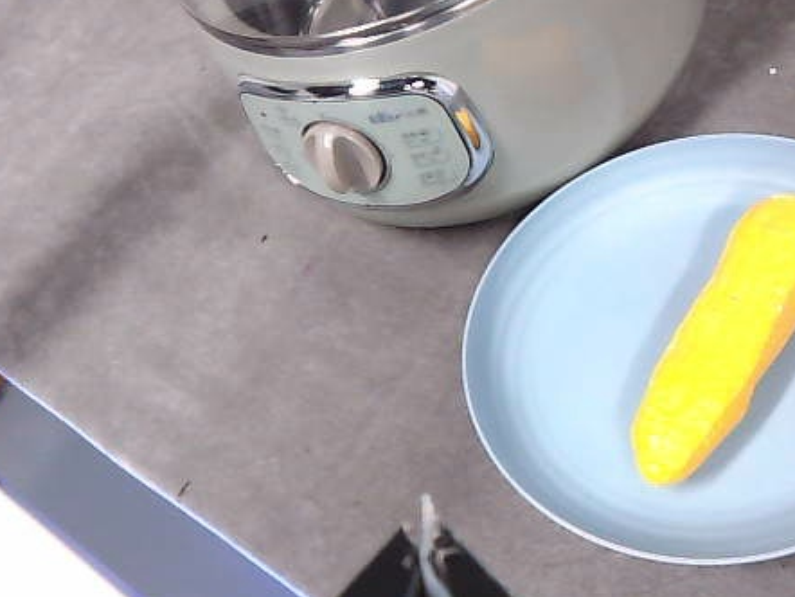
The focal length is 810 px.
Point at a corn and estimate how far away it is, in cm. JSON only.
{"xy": [738, 337], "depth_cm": 31.3}
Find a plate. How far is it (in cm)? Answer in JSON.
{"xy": [554, 358], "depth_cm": 37.4}
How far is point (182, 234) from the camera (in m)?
0.510
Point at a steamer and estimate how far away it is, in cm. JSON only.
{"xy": [554, 69], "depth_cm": 33.9}
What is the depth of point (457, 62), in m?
0.324
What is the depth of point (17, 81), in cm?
66.3
